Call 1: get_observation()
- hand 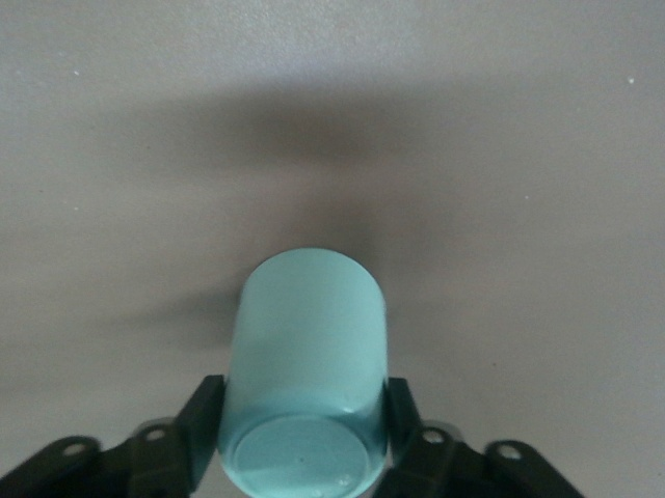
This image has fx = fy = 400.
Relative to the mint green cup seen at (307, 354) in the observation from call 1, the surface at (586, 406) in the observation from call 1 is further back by ten centimetres.
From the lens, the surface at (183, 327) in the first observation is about twenty centimetres away.
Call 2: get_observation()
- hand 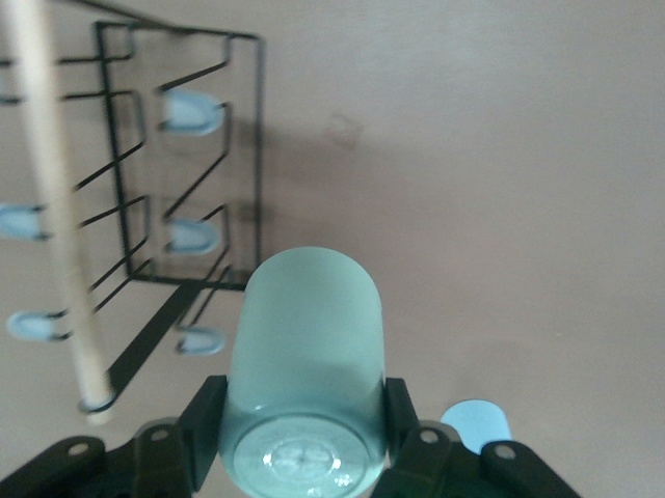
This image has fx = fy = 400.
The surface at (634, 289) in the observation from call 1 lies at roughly twenty centimetres from the camera.
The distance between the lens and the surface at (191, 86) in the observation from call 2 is thirty-three centimetres.
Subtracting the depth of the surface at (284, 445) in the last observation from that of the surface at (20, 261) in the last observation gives twenty-eight centimetres.
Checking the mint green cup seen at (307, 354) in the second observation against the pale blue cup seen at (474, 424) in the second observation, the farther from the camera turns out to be the pale blue cup.
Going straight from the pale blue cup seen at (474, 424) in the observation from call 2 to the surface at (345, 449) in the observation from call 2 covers thirty-six centimetres.
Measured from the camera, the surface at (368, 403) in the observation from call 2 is thirteen centimetres away.
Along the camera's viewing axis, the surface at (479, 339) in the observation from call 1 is twenty-one centimetres out.
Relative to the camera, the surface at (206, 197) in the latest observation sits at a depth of thirty-seven centimetres.
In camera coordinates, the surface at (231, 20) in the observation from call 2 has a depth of thirty-one centimetres.
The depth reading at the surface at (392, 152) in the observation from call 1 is seventeen centimetres.
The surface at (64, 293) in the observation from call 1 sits nineteen centimetres from the camera.
